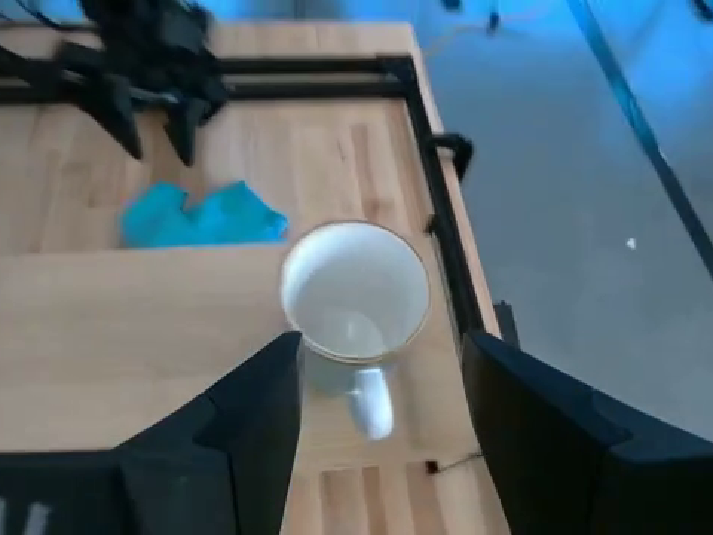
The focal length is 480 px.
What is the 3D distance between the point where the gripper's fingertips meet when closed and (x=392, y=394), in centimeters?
28.7

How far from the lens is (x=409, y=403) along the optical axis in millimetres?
380

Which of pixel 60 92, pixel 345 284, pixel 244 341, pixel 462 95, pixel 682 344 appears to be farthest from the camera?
pixel 462 95

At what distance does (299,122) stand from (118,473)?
70.7cm

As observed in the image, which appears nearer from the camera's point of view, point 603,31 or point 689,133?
point 689,133

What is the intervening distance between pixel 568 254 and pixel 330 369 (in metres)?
1.70

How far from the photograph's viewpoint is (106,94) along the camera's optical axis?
1.530 ft

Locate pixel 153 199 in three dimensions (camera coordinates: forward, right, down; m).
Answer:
(0.583, -0.249, -0.083)

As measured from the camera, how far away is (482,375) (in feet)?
0.31

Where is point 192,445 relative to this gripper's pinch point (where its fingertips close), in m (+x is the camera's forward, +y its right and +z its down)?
(-0.051, -0.027, 0.003)

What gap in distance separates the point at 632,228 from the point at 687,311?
1.197 ft

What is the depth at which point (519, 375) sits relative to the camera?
0.08 metres

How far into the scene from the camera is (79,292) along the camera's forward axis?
38.7 centimetres

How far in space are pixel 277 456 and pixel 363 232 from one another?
0.24 m

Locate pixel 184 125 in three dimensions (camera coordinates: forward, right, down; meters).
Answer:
(0.521, -0.188, -0.155)

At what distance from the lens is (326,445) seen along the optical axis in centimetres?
35.9

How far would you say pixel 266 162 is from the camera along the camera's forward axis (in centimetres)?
65.8

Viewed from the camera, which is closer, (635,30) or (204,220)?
(204,220)

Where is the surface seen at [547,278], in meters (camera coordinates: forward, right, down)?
(1.722, 0.673, 0.039)

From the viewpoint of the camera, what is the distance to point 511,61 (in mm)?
2306

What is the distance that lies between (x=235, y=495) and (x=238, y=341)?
33.8cm

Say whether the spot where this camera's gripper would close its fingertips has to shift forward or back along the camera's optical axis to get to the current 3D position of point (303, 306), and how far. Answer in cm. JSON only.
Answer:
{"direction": "forward", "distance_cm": 18.2}

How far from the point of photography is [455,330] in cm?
41.8

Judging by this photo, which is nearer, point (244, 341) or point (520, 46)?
point (244, 341)

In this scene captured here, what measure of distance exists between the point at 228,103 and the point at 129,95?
0.786 feet

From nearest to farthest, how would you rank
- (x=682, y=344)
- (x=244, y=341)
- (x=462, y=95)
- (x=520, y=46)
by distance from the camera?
1. (x=244, y=341)
2. (x=682, y=344)
3. (x=462, y=95)
4. (x=520, y=46)

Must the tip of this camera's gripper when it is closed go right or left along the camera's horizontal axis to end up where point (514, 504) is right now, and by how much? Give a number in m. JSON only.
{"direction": "right", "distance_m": 0.020}
